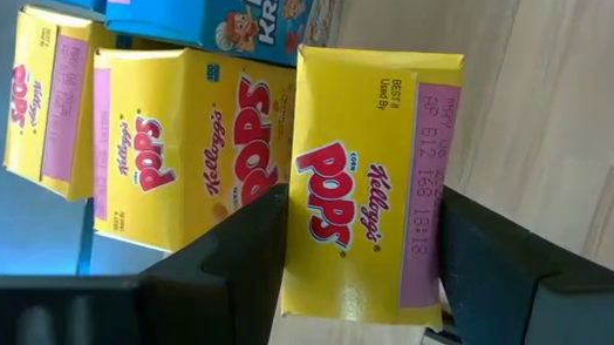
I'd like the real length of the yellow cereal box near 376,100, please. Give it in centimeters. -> 6.7 cm
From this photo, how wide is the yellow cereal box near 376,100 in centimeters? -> 3.7 cm
